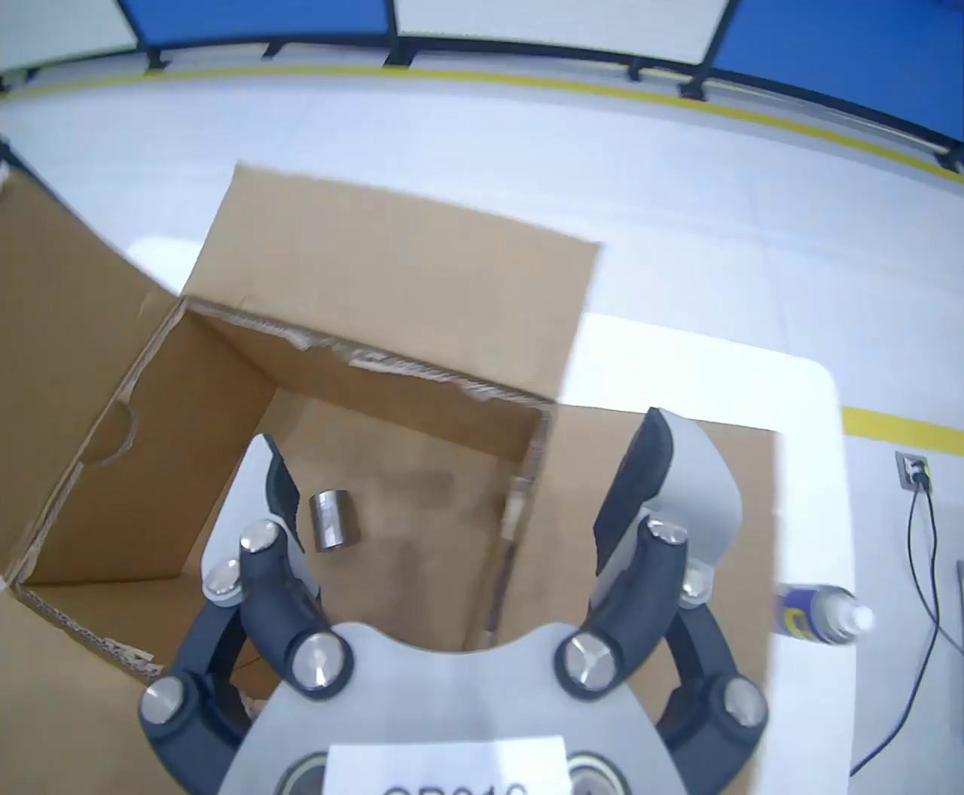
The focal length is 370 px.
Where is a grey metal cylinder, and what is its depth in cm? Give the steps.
Position in the image: (333, 509)
Edge pixels: (329, 490), (339, 547)
Size in the image = √((339 - 329)² + (547 - 490)²) = 58 px
Physical size ≈ 5.2 cm
Depth = focal length · physical size / size in the image = 370 · 5.2 / 58 = 33.2 cm
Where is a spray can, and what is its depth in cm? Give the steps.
Position in the image: (822, 613)
Edge pixels: (824, 643), (825, 584)
Size in the image = √((825 - 824)² + (643 - 584)²) = 59 px
Physical size ≈ 4.2 cm
Depth = focal length · physical size / size in the image = 370 · 4.2 / 59 = 26.3 cm
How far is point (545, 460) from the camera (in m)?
0.22
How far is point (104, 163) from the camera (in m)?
1.38
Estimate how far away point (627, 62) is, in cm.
160.7
